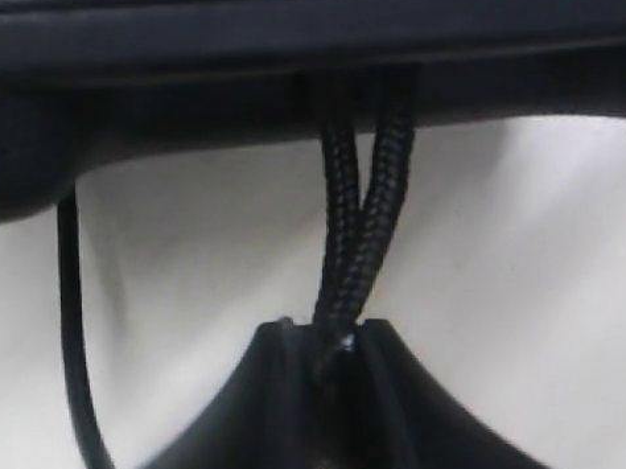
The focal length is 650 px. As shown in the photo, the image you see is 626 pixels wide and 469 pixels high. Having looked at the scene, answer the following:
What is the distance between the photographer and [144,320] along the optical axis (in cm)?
26.4

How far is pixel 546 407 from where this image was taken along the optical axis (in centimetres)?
26.7

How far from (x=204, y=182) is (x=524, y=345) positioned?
15.3 centimetres

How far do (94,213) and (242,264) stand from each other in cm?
6.5

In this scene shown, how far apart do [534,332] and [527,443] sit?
0.04 m

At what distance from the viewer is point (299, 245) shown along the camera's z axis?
0.28 meters

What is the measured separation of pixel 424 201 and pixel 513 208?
1.59 inches

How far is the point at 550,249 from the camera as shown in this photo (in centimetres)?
28.7

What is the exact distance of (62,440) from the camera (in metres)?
0.25

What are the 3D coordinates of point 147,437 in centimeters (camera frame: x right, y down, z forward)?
(-6.3, 7.7, 25.1)

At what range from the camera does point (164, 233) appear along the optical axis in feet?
0.90

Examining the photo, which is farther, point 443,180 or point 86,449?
point 443,180

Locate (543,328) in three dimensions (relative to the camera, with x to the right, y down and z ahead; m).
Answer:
(0.098, 0.040, 0.276)

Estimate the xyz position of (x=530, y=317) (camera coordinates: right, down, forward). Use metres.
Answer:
(0.093, 0.035, 0.277)

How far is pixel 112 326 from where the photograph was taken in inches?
10.34

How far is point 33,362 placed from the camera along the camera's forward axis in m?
0.26

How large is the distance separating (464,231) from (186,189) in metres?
0.12

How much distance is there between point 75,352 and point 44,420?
27mm

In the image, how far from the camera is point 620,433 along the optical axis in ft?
0.87
